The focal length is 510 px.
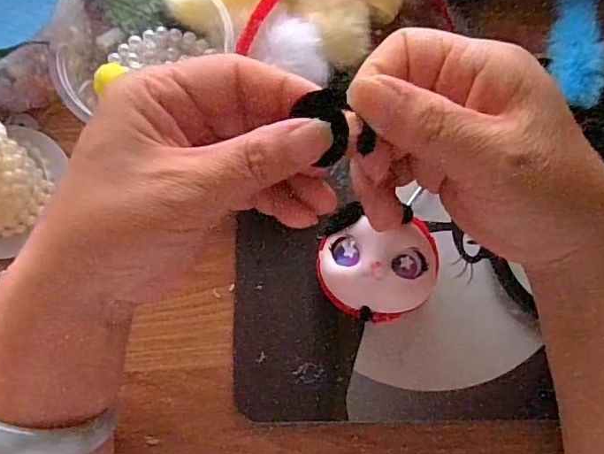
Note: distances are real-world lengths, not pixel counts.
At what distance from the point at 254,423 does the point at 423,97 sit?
0.186 m

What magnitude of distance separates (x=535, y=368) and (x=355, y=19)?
218 millimetres

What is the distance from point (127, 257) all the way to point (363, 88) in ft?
0.341

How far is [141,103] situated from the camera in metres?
0.191

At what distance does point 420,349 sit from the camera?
10.88 inches

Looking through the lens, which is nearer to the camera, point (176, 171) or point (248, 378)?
point (176, 171)

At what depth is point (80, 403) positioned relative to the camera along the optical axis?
0.217 meters

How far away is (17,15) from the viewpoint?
269mm

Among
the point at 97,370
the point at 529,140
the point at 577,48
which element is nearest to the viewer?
the point at 529,140

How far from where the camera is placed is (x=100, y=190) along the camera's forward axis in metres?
0.181

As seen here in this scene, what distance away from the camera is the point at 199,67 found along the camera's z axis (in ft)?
0.647

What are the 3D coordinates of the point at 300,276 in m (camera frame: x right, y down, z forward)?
(-0.001, 0.029, 0.287)

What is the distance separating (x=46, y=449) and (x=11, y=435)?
1.7 cm

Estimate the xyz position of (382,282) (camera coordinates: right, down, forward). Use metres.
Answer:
(0.040, 0.028, 0.252)

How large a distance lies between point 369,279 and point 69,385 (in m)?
0.143

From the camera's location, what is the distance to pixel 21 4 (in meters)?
0.269

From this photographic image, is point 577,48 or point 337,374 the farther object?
point 577,48

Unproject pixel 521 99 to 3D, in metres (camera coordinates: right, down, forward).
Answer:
(0.077, -0.044, 0.186)

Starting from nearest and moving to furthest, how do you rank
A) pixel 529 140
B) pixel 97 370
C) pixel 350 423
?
pixel 529 140 < pixel 97 370 < pixel 350 423

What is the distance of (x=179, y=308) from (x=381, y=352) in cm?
11.6

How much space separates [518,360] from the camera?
0.268m

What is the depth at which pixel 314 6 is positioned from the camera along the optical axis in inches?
12.16
